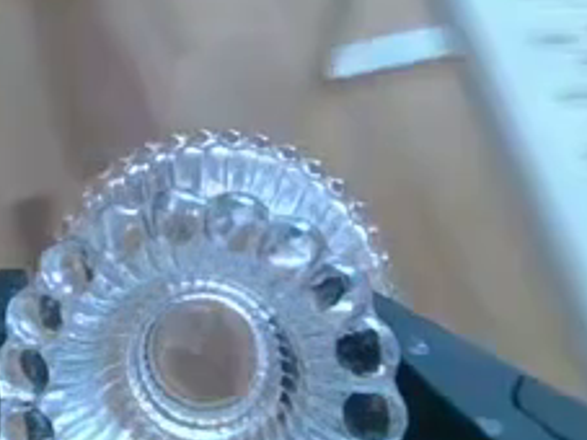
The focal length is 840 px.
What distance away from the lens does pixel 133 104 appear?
0.384 meters

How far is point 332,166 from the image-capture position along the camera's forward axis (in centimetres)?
38.3

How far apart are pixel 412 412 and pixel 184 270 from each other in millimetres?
25

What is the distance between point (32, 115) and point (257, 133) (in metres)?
0.105

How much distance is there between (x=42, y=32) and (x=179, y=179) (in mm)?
337

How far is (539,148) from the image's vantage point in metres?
0.219

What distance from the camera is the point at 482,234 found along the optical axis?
14.93 inches

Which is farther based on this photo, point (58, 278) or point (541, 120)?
point (541, 120)

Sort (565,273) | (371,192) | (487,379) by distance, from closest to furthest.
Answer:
(487,379)
(565,273)
(371,192)

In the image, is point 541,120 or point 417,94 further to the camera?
point 417,94

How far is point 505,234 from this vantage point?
1.248ft

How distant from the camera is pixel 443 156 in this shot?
0.389 meters

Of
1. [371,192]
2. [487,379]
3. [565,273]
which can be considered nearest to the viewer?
[487,379]

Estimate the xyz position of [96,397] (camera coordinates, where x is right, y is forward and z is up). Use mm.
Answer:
(-20, 83, -18)

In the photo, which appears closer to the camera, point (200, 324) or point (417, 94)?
point (200, 324)

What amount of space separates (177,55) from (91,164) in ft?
0.221

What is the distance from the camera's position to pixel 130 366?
3.34 inches

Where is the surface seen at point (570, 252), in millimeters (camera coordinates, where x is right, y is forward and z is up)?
(61, 211, -7)

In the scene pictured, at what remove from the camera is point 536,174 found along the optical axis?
0.713 ft

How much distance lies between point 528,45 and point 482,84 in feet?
0.048

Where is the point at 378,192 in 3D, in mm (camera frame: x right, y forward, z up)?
(34, 381, 12)

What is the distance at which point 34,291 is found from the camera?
0.082 m

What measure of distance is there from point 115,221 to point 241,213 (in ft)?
0.042
